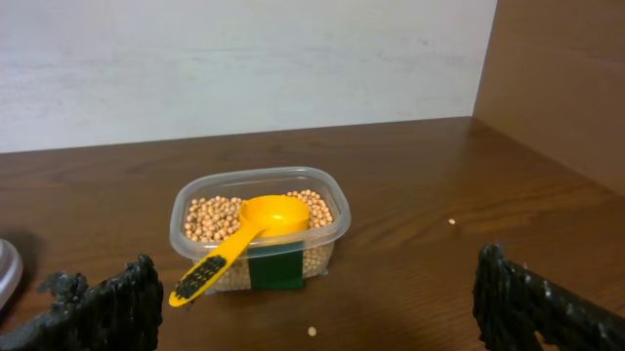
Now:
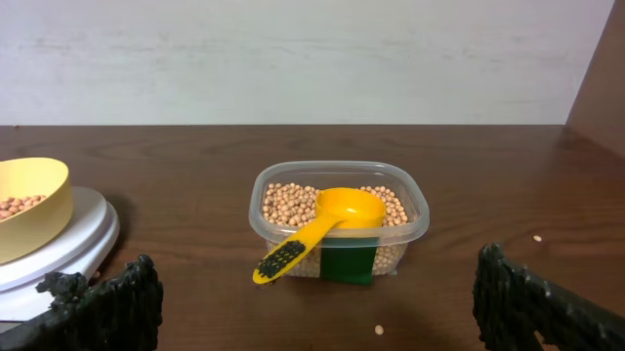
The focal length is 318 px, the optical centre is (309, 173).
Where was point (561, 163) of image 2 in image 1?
[470, 151]
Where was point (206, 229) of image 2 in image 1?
[129, 255]
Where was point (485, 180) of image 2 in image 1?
[407, 173]
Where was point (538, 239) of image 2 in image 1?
[452, 222]
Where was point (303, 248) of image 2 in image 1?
[224, 262]
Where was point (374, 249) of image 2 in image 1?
[300, 252]
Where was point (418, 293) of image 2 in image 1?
[348, 289]
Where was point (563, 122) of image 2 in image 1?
[471, 113]
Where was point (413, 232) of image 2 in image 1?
[336, 231]
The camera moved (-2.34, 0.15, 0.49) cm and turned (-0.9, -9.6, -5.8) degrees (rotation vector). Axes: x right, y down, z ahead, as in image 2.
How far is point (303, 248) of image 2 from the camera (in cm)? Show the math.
In image 1: (224, 262)
Lens distortion: small
Corrected for the turn = (224, 262) rotated by (0.9, 9.6, 5.8) degrees = (271, 248)
Parallax in x = 271 - 303 = -32 px
Pixels from centre = 271 - 309 = -38 px
Depth = (focal length * move right - pixels from centre * move ahead) / parallax = (318 * (-2.34) - (-38) * 0.49) / (-32) = (-744.12 - (-18.62)) / (-32) = -725.5 / (-32) = 22.7 cm
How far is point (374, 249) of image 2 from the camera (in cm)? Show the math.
In image 1: (300, 252)
Lens distortion: small
Corrected for the turn = (300, 252) rotated by (0.9, 9.6, 5.8) degrees = (346, 249)
Parallax in x = 346 - 374 = -28 px
Pixels from centre = 346 - 309 = 37 px
Depth = (focal length * move right - pixels from centre * move ahead) / parallax = (318 * (-2.34) - 37 * 0.49) / (-28) = (-744.12 - 18.13) / (-28) = -762.25 / (-28) = 27.2 cm
